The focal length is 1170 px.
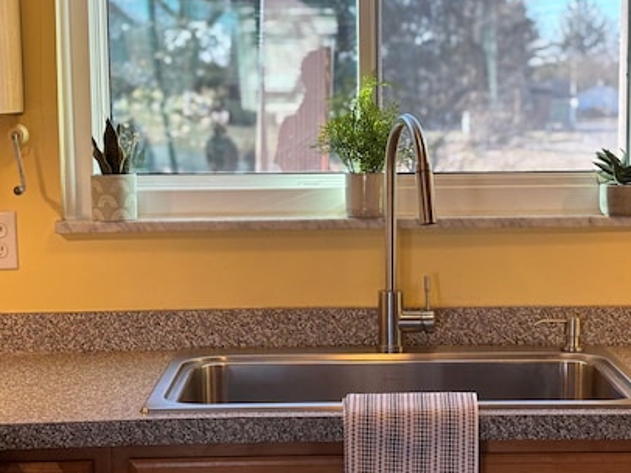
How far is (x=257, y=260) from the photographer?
2312mm

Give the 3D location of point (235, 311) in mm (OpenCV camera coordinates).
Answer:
(-157, 148, 2300)

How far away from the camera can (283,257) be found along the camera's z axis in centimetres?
231

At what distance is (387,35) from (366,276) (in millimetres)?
501

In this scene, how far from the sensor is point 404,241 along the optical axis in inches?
90.9

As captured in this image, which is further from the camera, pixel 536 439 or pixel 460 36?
pixel 460 36

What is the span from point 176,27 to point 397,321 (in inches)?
30.0

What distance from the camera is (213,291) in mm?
2316

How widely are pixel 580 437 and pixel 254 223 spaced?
0.81 m

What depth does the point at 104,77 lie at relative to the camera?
2.40 metres

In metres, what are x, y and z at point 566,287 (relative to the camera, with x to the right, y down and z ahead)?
(0.50, 0.10, 2.30)

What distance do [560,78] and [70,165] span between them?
1.01 m

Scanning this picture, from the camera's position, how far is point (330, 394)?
2.21 meters

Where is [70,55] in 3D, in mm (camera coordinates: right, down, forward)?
(-483, -358, 2329)

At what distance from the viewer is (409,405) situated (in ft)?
5.87

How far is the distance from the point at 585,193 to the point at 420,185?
512mm

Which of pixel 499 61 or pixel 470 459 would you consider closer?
pixel 470 459

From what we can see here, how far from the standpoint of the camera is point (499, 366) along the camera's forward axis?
86.2 inches

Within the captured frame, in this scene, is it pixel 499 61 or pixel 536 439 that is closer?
pixel 536 439

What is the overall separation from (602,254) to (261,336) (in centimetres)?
69

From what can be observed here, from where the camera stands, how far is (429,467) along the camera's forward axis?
5.77ft
